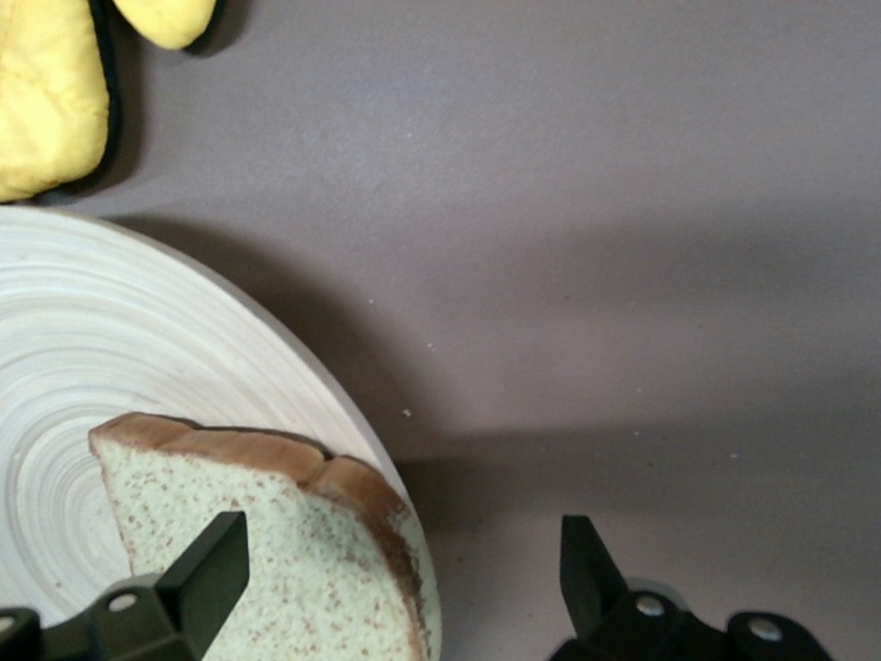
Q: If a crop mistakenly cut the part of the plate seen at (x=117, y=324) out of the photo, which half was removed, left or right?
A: Left
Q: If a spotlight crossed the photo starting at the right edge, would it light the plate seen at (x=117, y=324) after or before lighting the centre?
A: After
